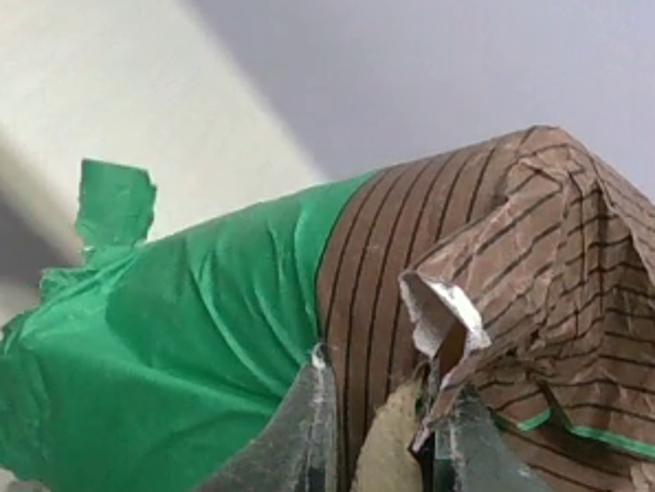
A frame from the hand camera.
Can you tell how far the spot at pixel [58, 121] is from the camera? In inches, please. Round it. Leave out the unit. Answer: 14
Distance from the spot at pixel [58, 121] to the spot at pixel [541, 238]? In inches, please. Round it. Leave out the unit. Answer: 10
please estimate depth for the spot at pixel [346, 56]
In inches, please. Round it. Leave out the unit. Answer: 24
The spot at pixel [629, 71] — depth? In inches, please. Round it. Leave out the unit. Answer: 22
Find the depth of the spot at pixel [370, 130]. In inches, please. Round it. Leave out the unit. Answer: 25
